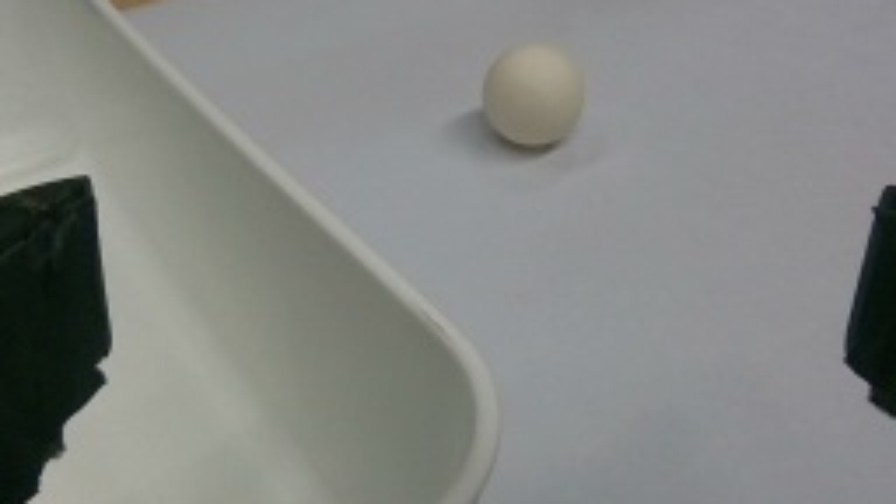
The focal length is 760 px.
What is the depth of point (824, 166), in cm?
29.7
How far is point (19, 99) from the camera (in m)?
0.299
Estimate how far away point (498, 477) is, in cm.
19.3
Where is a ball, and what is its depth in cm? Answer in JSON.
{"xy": [530, 92], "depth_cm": 28.7}
